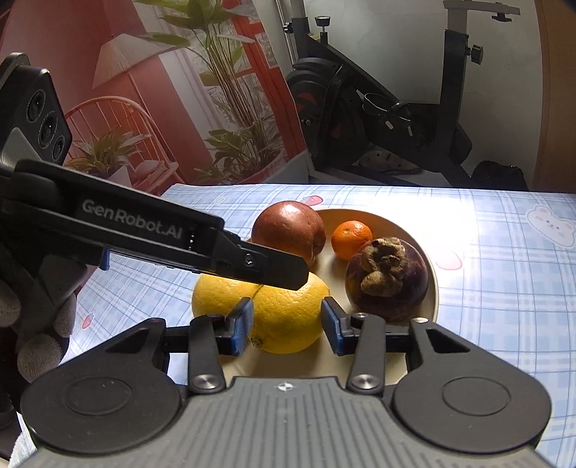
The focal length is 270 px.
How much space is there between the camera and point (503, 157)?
797 mm

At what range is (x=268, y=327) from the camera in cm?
14.4

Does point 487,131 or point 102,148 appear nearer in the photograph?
point 102,148

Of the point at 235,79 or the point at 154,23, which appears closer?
the point at 154,23

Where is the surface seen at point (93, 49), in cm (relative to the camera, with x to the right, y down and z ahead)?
(-52.7, -50.7, 47.2)

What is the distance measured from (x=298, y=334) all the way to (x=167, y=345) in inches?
3.12

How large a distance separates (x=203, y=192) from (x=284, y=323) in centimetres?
35.6

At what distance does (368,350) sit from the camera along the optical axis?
0.07 meters

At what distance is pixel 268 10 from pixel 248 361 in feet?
4.27

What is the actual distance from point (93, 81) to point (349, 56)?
3.157ft

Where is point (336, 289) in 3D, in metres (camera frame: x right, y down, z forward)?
(0.039, 0.044, 0.213)

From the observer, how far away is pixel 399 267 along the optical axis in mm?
148

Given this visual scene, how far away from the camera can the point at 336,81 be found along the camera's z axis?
80.1cm

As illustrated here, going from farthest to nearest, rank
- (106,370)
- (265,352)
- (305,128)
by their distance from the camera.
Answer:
(305,128)
(265,352)
(106,370)

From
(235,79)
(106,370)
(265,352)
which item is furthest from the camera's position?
(235,79)

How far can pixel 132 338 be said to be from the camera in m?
0.07

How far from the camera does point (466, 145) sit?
66.1 cm

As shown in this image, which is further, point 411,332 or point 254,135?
point 254,135

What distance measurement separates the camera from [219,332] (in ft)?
0.30

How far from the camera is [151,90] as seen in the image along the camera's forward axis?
2.081ft

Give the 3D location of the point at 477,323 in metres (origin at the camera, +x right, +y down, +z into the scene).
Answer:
(0.134, 0.062, 0.152)

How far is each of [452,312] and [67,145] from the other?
0.938 ft

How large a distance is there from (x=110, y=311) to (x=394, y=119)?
665mm
